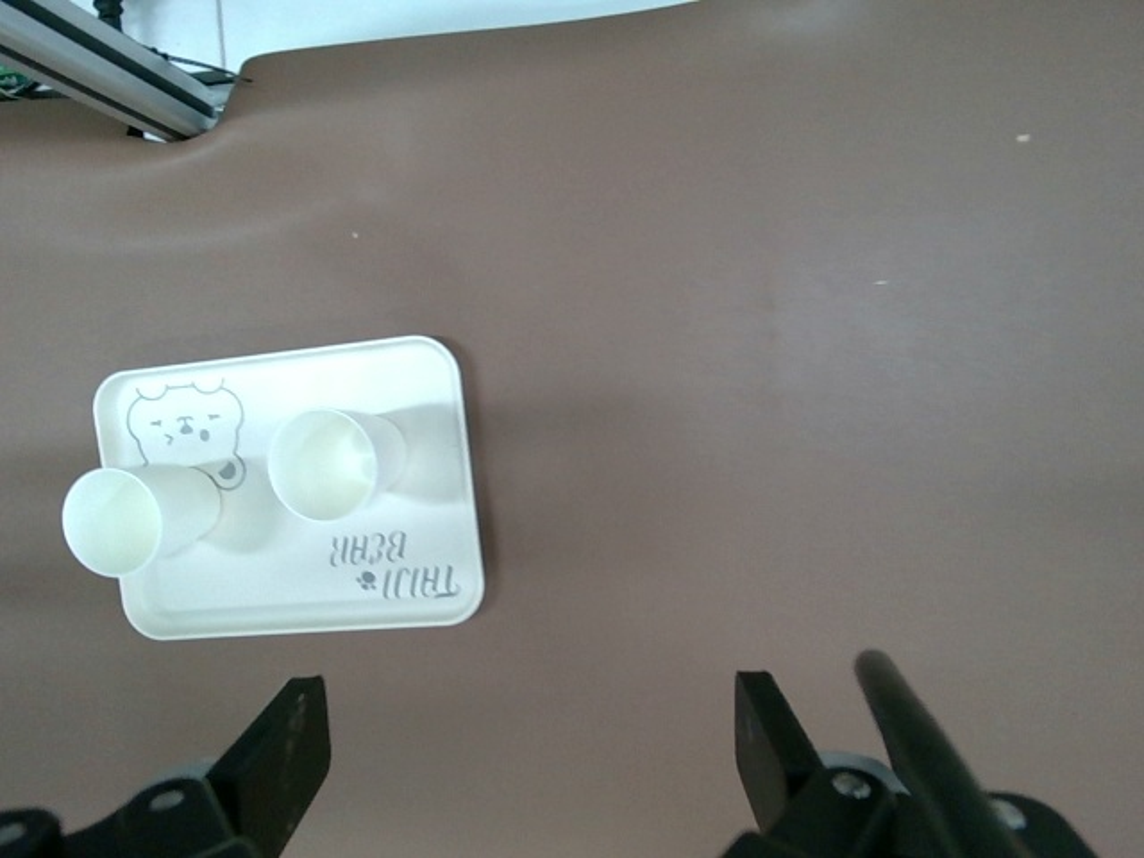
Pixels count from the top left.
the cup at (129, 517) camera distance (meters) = 0.510
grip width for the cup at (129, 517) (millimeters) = 70
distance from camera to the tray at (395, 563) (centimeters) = 53.7
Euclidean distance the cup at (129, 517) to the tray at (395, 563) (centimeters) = 19.8
